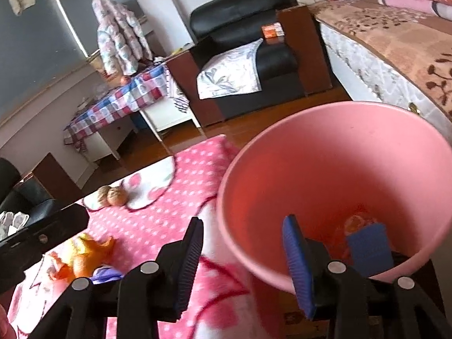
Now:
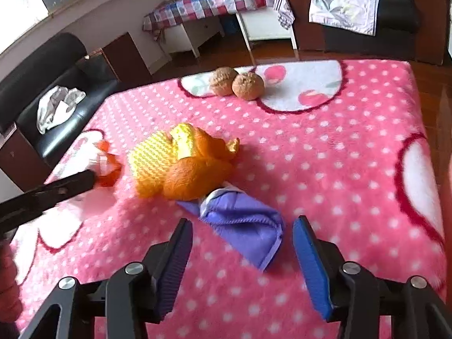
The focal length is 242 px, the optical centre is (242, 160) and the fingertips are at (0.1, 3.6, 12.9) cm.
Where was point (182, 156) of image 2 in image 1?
[79, 253]
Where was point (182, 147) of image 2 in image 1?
[79, 248]
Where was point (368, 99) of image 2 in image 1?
[188, 180]
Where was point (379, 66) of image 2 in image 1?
[199, 149]
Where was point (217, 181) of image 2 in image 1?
[98, 264]
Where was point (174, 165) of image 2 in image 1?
[74, 260]
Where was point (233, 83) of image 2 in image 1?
[107, 197]
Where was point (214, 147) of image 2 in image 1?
[93, 244]
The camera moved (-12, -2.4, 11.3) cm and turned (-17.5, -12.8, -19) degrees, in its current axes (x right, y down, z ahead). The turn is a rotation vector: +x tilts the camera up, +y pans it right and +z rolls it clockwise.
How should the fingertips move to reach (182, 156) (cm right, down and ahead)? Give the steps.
Same point in image 1: (79, 253)
Lens distortion: too large to triangulate
Estimated depth ≈ 20.4 cm
Right of the camera = (x − centre x) × depth / focal length = (182 − 242) × 20.4 / 242 = -5.1 cm
Down from the camera = (y − centre y) × depth / focal length = (156 − 160) × 20.4 / 242 = -0.3 cm
Offset = (right, down, depth) − fingertips = (-5.1, -0.3, 20.4) − (0.1, 3.6, 12.9) = (-5.2, -3.9, 7.5) cm
Between the fingers? no
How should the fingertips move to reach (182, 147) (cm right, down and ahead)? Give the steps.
Same point in image 1: (79, 248)
Lens distortion: too large to triangulate
Estimated depth ≈ 21.3 cm
Right of the camera ≈ -5.5 cm
Down from the camera ≈ -1.2 cm
Offset = (right, down, depth) − fingertips = (-5.5, -1.2, 21.3) − (0.1, 3.6, 12.9) = (-5.6, -4.8, 8.4) cm
Between the fingers? no
